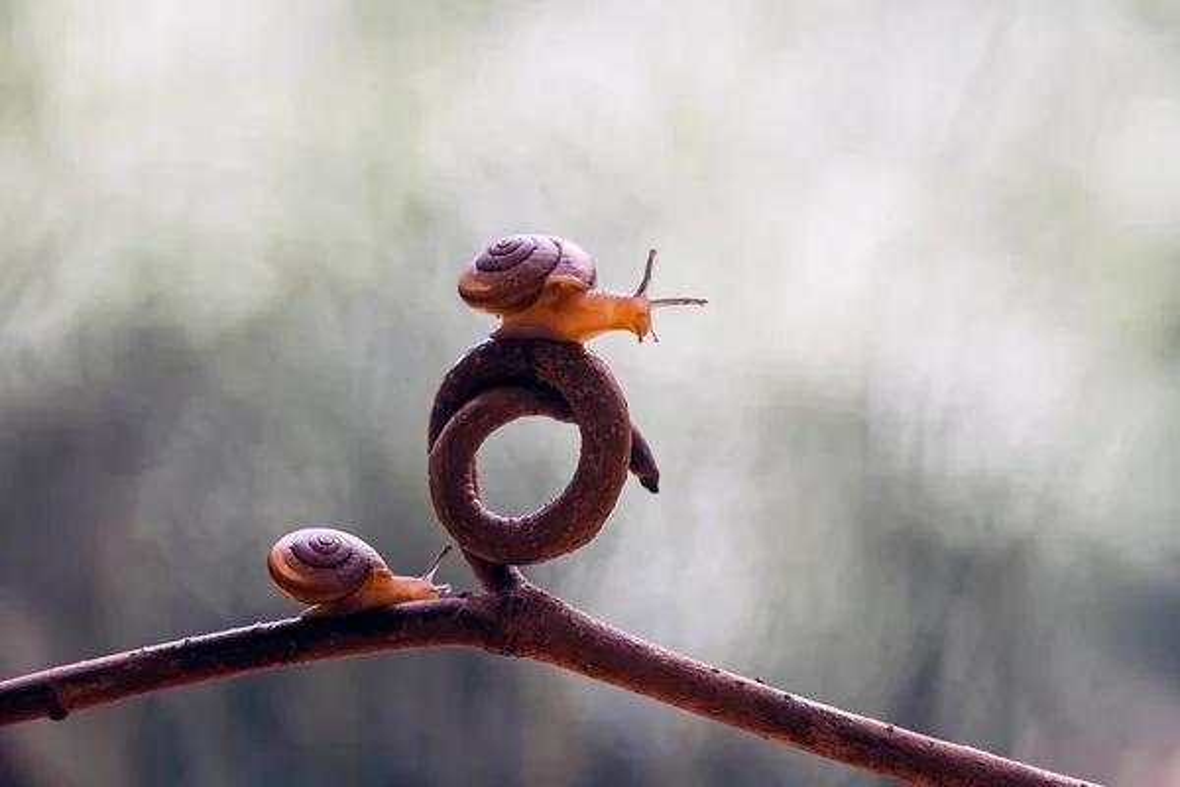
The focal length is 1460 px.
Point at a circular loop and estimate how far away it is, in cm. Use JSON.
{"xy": [510, 400], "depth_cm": 13.8}
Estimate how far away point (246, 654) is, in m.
0.143
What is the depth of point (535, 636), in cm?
14.1
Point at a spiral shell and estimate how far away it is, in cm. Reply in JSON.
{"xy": [524, 272], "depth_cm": 13.6}
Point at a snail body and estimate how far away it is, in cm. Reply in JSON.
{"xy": [555, 292], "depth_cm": 13.7}
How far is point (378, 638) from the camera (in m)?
0.143
